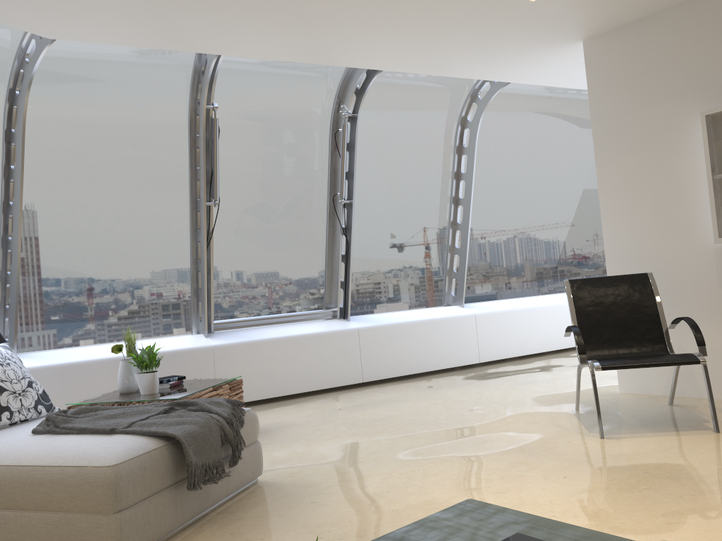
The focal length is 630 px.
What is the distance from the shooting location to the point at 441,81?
6.68 metres

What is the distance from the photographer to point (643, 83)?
15.8 ft

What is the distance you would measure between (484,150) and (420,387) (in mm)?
3048

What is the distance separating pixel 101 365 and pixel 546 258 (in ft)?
18.6

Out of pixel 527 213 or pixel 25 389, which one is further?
pixel 527 213

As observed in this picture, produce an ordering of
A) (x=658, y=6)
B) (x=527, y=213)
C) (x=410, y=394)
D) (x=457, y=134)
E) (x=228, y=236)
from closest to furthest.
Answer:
(x=658, y=6) → (x=410, y=394) → (x=228, y=236) → (x=457, y=134) → (x=527, y=213)

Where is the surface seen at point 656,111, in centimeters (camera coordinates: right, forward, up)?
(224, 474, 121)

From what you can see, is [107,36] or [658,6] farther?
[658,6]

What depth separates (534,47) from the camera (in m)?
5.21

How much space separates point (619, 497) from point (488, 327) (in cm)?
464

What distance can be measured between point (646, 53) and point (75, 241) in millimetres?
5013

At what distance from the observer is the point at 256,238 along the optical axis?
21.0 ft

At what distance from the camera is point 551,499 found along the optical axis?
2809 mm

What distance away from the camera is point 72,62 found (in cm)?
513

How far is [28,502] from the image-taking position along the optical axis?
2586mm

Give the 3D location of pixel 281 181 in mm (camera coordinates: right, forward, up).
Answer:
(-811, 6396, 912)

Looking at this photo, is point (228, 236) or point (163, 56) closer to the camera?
point (163, 56)

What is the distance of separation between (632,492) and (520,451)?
0.88 metres

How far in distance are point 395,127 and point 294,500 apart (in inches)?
185

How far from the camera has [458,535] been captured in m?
2.47

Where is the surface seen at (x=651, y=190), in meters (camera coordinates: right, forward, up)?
(2.23, 4.80, 0.61)

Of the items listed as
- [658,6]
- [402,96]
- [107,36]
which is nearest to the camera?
[107,36]

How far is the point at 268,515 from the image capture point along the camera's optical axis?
9.63 feet
